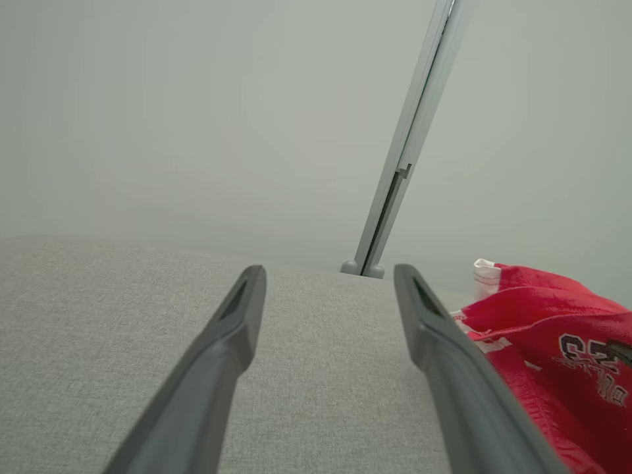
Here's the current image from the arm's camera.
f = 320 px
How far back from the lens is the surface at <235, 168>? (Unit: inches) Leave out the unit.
28.3
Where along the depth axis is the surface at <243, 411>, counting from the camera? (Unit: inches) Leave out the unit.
8.9
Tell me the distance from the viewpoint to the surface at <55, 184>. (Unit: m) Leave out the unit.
0.703
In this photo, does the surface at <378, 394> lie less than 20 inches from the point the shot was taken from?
Yes
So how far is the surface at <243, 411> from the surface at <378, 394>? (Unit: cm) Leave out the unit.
11.1
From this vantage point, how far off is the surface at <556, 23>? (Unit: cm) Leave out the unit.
63.2
